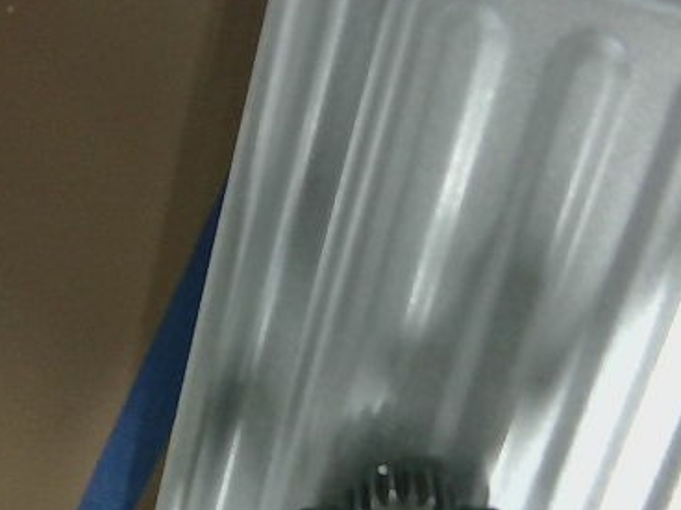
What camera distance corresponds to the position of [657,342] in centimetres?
14.6

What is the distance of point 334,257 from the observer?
0.477 feet

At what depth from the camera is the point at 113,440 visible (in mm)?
159

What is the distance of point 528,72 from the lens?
0.136m

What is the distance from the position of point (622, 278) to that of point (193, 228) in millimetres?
73

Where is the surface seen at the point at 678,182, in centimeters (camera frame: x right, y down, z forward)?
(5.4, -1.2, 13.9)

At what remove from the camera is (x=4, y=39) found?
0.141 metres

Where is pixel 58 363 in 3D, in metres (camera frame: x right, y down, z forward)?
(-0.051, 0.020, 0.156)

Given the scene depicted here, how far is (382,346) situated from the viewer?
149 millimetres

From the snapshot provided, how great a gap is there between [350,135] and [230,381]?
0.154 ft

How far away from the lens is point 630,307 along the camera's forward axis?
145 millimetres

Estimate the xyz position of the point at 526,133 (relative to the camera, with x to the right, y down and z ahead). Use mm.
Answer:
(30, -19, 138)

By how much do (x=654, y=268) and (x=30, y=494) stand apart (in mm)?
121

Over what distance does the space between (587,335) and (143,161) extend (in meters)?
0.081

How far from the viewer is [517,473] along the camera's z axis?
0.154 m

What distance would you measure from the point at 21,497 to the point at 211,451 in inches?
1.61

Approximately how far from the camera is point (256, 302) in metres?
0.145
